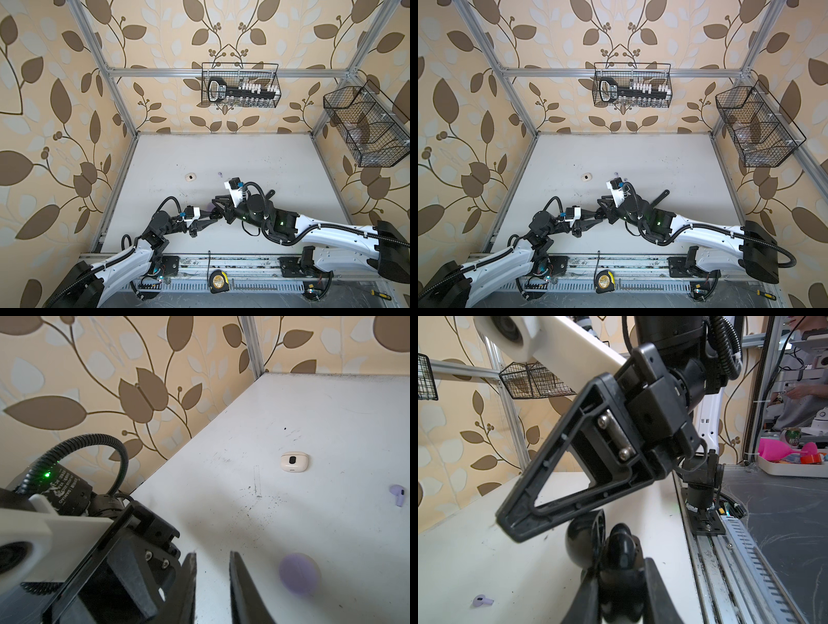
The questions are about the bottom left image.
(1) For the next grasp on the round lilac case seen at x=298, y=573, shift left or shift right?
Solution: Right
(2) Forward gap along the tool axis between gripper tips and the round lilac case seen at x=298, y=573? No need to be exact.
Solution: 9 centimeters
